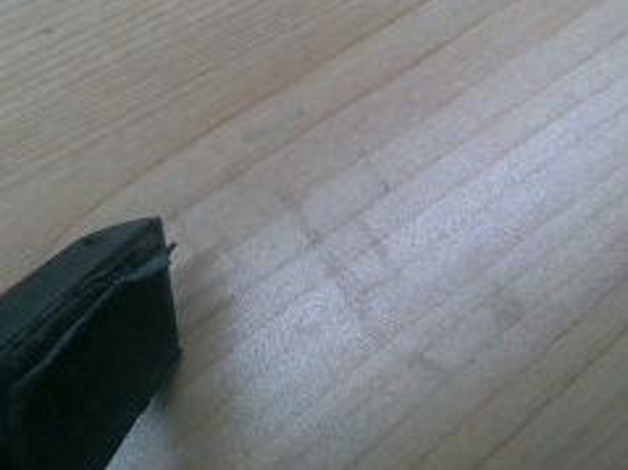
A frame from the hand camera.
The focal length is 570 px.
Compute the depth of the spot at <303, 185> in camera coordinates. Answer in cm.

Roughly 10.9cm

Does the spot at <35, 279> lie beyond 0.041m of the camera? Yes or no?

Yes

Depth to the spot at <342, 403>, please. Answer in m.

Roughly 0.096m

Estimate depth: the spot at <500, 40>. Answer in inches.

Roughly 4.4in

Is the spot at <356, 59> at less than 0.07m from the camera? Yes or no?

No

